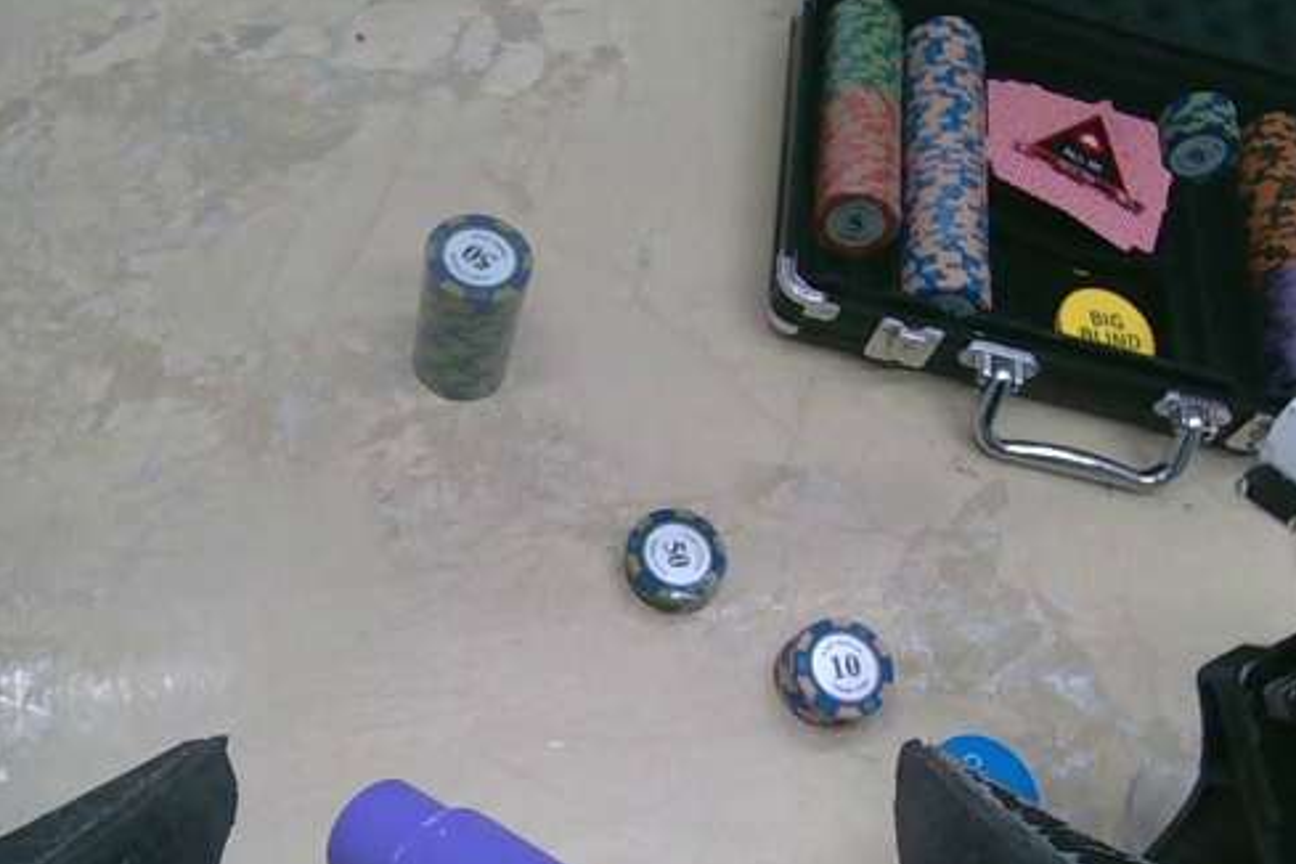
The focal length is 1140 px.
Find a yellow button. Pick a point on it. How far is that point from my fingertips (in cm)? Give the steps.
Where the fingertips would meet: at (563, 764), depth ≈ 14.8 cm
Yellow button: at (1103, 327), depth ≈ 54.6 cm
Ahead = object depth - fingertip depth = 54.6 - 14.8 = 39.8 cm
Right of the fingertips ≈ 23.8 cm
Down from the fingertips ≈ -14.4 cm
Distance = sqrt(ahead^2 + right^2 + down^2) = sqrt(39.8^2 + 23.8^2 + (-14.4)^2) = 48.6 cm
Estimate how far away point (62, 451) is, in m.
0.421
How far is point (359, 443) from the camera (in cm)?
45.0
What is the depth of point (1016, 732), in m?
0.460
